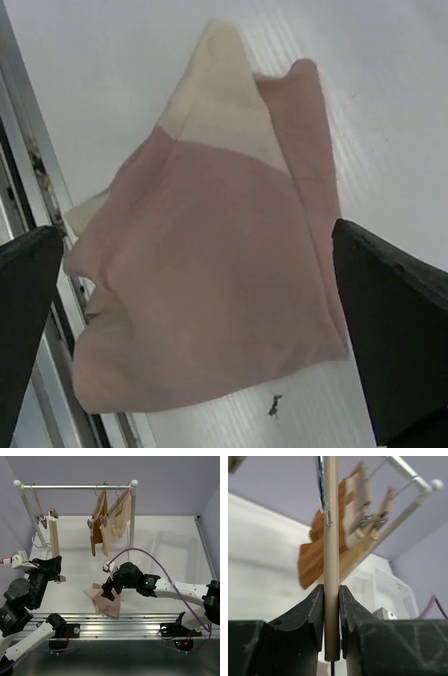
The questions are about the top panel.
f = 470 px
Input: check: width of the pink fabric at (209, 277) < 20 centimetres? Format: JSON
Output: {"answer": true}
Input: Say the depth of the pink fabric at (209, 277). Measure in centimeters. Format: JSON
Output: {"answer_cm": 26.8}
